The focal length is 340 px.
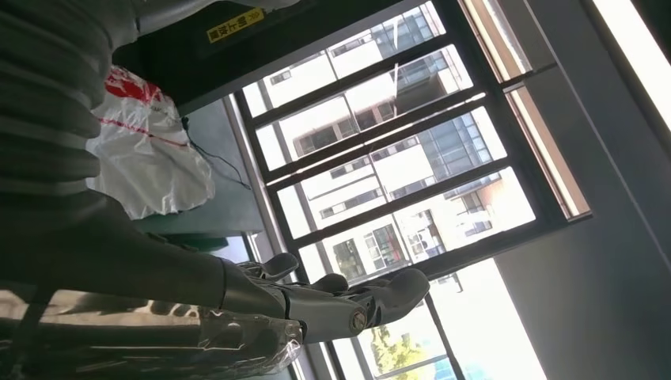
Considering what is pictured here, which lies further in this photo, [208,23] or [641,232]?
[641,232]

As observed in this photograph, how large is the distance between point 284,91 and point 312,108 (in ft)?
0.964

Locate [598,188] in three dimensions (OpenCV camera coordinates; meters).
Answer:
(1.770, -0.046, 2.257)

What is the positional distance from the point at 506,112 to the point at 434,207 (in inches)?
34.07

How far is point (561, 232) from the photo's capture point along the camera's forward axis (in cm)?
233.8

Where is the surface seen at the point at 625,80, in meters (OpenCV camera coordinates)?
(1.795, -0.706, 2.078)

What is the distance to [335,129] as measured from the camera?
9.153ft

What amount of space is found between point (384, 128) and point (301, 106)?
720 mm

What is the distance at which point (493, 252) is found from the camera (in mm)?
2409

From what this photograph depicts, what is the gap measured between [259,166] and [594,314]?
266.4 centimetres

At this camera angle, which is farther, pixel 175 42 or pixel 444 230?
pixel 444 230

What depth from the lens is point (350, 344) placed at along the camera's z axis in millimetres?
2690

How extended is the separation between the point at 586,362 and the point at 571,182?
1.233 m

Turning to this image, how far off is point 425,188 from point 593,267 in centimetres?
123.4

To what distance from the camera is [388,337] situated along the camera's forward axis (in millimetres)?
2650

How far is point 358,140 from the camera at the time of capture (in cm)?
272.4

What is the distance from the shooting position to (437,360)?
8.425 ft

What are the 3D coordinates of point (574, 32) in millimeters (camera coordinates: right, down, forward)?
(1538, -1043, 2160)

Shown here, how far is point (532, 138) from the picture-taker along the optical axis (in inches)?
95.82

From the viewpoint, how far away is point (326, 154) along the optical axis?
2.765 metres

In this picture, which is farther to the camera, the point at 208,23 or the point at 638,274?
the point at 638,274
